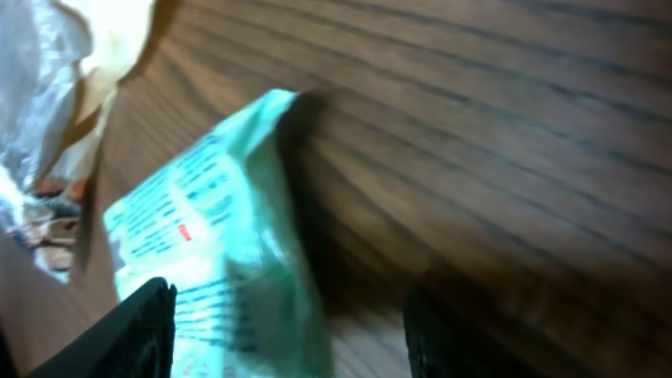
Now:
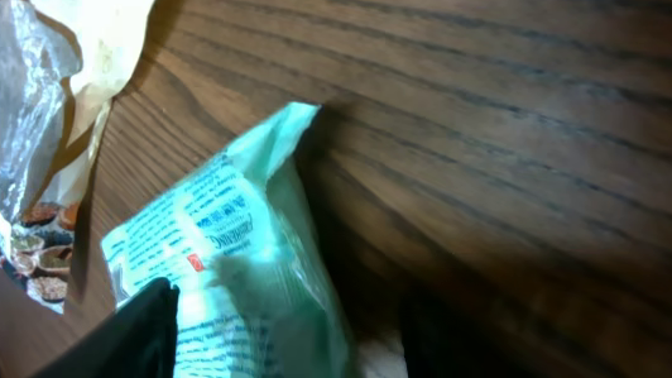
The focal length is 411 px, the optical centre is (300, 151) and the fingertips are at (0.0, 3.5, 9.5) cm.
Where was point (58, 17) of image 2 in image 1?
[73, 3]
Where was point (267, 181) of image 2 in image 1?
[246, 158]
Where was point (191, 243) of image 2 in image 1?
[181, 214]
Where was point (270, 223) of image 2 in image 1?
[249, 196]
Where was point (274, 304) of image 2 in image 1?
[249, 267]
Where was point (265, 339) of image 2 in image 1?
[241, 299]
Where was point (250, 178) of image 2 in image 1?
[232, 155]
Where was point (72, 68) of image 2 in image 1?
[83, 52]
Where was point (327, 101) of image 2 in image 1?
[307, 89]
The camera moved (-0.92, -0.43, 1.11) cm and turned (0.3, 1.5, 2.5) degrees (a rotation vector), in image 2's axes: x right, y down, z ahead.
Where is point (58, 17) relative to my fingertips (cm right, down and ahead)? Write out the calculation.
Same point in image 1: (73, 3)
Lens distortion: small
Corrected for the turn = (73, 3) rotated by (-0.3, -1.5, -2.5) degrees = (53, 14)
Shift in x = 53 - 58 = -5 px, too small to triangulate
Depth by eye ≈ 14.7 cm
Right of the camera = (x - centre x) × depth / focal length = (58 - 300) × 14.7 / 411 = -8.7 cm
Down from the camera = (y - centre y) × depth / focal length = (17 - 151) × 14.7 / 411 = -4.8 cm
From the fingertips = (right, down, depth) - fingertips = (-8.7, -4.8, 14.7) - (0.0, 3.5, 9.5) = (-8.7, -8.3, 5.2) cm
If I closed now, would that point be between the fingertips? no
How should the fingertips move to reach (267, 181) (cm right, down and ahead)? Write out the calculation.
Same point in image 1: (246, 158)
Lens distortion: small
Corrected for the turn = (246, 158) rotated by (-0.3, -1.5, -2.5) degrees = (235, 163)
Shift in x = 235 - 267 = -32 px
Pixels from centre = 235 - 300 = -65 px
Depth = (focal length × move right - pixels from centre × move ahead) / shift = (411 × (-0.92) - (-65) × 1.11) / (-32) = (-378.12 - (-72.15)) / (-32) = -305.97 / (-32) = 9.6 cm
Right of the camera = (x - centre x) × depth / focal length = (267 - 300) × 9.6 / 411 = -0.8 cm
Down from the camera = (y - centre y) × depth / focal length = (181 - 151) × 9.6 / 411 = 0.7 cm
From the fingertips = (right, down, depth) - fingertips = (-0.8, 0.7, 9.6) - (0.0, 3.5, 9.5) = (-0.8, -2.8, 0.1) cm
If I closed now, would that point be between the fingertips? no
